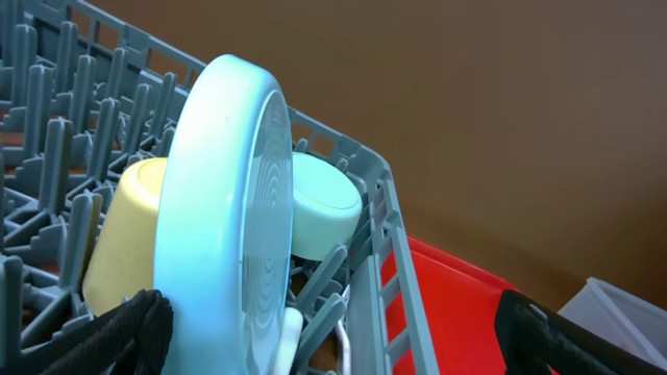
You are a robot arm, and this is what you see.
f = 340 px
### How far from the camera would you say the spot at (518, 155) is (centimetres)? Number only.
62.6

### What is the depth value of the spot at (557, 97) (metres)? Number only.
0.572

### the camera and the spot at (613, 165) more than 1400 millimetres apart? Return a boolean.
false

